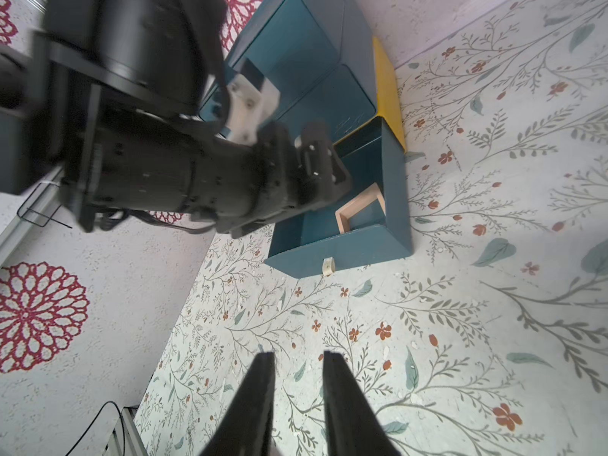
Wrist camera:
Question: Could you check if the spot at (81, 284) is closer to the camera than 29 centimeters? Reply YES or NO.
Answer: NO

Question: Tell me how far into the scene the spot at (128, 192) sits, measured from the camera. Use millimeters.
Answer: 144 millimeters

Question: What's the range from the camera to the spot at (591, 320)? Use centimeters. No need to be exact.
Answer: 17 centimeters

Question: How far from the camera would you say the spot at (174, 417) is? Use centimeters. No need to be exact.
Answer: 46 centimeters

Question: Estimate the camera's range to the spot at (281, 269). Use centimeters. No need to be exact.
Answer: 37 centimeters

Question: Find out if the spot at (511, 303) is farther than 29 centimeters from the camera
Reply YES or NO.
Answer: NO

